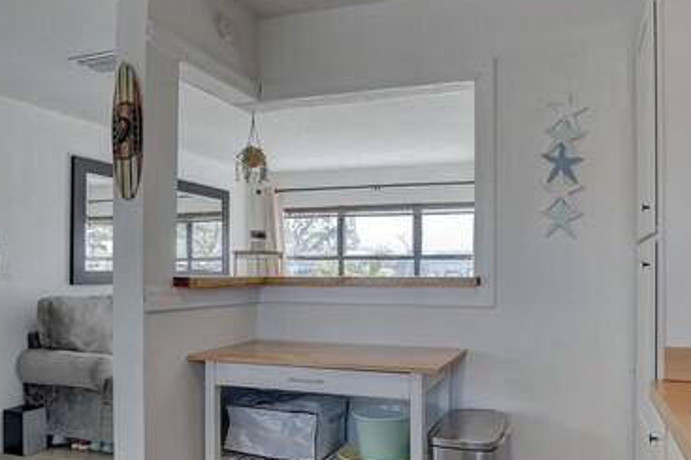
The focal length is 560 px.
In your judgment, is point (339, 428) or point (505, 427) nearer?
point (505, 427)

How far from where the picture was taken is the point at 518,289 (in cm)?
222

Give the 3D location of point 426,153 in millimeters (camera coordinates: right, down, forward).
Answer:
(908, -821, 6117)

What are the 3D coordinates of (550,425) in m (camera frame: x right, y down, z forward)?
(0.83, 0.78, 2.12)

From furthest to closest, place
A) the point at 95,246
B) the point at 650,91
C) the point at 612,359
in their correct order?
1. the point at 95,246
2. the point at 612,359
3. the point at 650,91

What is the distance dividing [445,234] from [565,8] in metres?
4.38

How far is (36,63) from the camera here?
342 centimetres

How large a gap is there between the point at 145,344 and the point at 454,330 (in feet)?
3.94

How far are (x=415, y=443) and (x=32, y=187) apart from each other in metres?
3.53

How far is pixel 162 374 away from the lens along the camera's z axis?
2.10 metres

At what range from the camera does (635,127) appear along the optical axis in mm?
2068

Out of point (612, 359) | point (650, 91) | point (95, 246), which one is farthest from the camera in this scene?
point (95, 246)

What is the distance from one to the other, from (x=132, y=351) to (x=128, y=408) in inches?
7.9

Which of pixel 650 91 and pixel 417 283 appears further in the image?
pixel 417 283

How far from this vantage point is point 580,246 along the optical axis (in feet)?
6.99

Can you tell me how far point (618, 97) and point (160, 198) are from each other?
179 cm

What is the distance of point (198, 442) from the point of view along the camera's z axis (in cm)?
229

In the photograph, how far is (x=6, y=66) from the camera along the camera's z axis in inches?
138

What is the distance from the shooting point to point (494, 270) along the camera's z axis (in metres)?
2.25

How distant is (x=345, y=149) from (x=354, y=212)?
1.17 m

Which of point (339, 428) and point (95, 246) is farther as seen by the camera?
point (95, 246)

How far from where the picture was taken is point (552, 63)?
2.23m

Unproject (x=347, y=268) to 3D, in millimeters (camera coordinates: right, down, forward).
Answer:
(49, 499, 7000)
